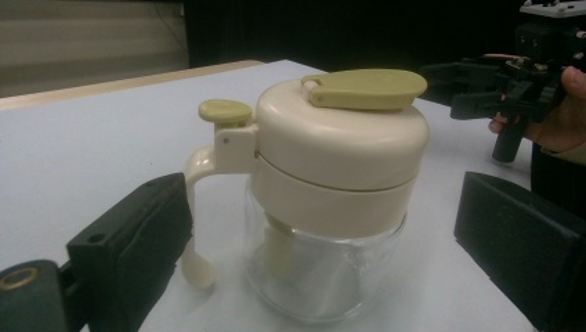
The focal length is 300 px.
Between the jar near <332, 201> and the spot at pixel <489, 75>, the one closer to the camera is the jar near <332, 201>.
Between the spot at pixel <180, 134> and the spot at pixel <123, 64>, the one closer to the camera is the spot at pixel <180, 134>.
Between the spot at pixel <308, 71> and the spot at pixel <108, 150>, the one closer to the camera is the spot at pixel <108, 150>.
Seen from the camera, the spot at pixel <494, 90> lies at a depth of 31.7 cm.
